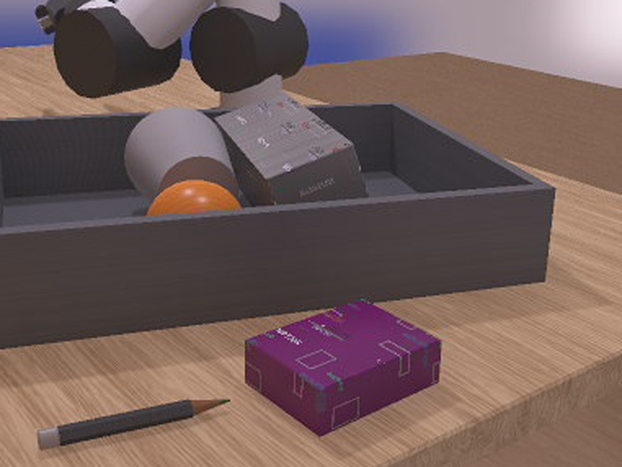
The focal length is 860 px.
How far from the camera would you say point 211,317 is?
1.897 ft

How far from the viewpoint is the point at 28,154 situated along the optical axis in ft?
2.592

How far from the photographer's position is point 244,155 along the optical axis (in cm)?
68.8

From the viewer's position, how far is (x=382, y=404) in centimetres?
48.4

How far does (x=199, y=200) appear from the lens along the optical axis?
0.600 metres

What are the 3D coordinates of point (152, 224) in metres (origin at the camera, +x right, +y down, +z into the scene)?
(-0.098, -0.006, 0.543)

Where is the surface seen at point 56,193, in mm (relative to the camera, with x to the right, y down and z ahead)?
(-235, -37, 810)

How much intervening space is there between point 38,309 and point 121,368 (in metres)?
0.066

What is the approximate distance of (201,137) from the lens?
0.703 metres

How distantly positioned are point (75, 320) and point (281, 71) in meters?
0.483

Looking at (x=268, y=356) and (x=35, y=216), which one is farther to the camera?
(x=35, y=216)

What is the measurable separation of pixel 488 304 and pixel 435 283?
0.041 metres

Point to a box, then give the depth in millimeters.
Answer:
(289,154), 650 millimeters

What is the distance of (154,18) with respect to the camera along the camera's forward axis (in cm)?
90.0

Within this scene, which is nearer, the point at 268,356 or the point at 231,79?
the point at 268,356

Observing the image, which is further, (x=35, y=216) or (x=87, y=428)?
(x=35, y=216)

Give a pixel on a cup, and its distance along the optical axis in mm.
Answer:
(177, 152), 676 mm

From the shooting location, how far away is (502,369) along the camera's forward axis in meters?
0.528

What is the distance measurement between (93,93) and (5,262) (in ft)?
1.369
